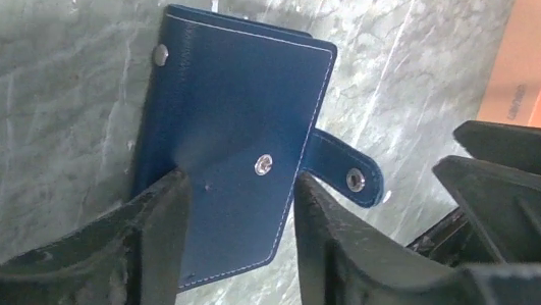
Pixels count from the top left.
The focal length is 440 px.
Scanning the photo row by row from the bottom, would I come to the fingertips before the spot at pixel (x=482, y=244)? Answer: No.
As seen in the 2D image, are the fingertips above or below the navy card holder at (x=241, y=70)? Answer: Below.
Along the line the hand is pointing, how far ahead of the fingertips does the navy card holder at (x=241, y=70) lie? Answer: 1.1 inches.
